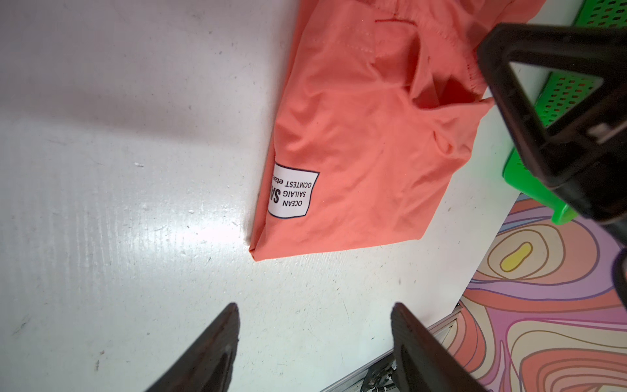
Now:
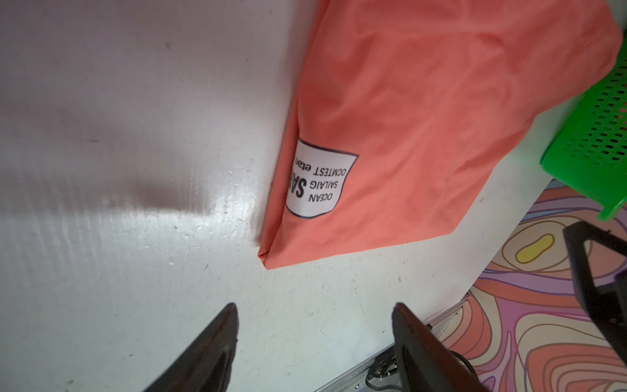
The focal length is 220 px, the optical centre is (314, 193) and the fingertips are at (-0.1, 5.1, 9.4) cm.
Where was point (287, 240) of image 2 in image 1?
[268, 236]
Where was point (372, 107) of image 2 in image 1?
[327, 139]
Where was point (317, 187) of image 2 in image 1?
[288, 195]
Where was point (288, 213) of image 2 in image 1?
[269, 215]
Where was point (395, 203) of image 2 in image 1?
[362, 211]
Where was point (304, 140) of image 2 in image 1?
[277, 162]
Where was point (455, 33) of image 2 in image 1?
[384, 89]
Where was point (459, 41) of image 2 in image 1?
[389, 93]
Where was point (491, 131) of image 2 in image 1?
[436, 152]
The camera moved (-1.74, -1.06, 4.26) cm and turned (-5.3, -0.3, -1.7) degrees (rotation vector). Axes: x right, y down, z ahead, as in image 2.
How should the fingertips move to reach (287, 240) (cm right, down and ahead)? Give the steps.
In image 1: (268, 236)
Lens distortion: small
Corrected for the turn = (268, 236) rotated by (5.3, 0.3, 1.7) degrees = (269, 214)
Disparity in y = 214 - 240 = -26 px
Pixels from centre = 214 - 193 = 21 px
Depth = (focal length × move down - pixels from centre × move ahead) / disparity = (220 × (-1.06) - 21 × 4.26) / (-26) = (-233.2 - 89.46) / (-26) = -322.66 / (-26) = 12.4 cm
Right of the camera ≈ -1.6 cm
Down from the camera ≈ 2.5 cm
Offset = (right, down, depth) - fingertips = (-1.6, 2.5, 12.4) - (-0.1, 5.1, 9.4) = (-1.5, -2.6, 3.0) cm
Would closing now pinch that exact spot? no
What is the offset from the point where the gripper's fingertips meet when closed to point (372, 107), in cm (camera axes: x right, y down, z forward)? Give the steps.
In image 1: (327, 139)
Lens distortion: small
Corrected for the turn = (327, 139) rotated by (5.3, 0.3, 1.7) degrees = (330, 117)
Disparity in x = 330 - 372 = -42 px
Pixels from centre = 330 - 314 = 16 px
Depth = (focal length × move right - pixels from centre × move ahead) / disparity = (220 × (-1.74) - 16 × 4.26) / (-42) = (-382.8 - 68.16) / (-42) = -450.96 / (-42) = 10.7 cm
Right of the camera ≈ 2.8 cm
Down from the camera ≈ -3.9 cm
Offset = (right, down, depth) - fingertips = (2.8, -3.9, 10.7) - (-0.1, 5.1, 9.4) = (2.9, -9.0, 1.3) cm
Would closing now pinch that exact spot? no
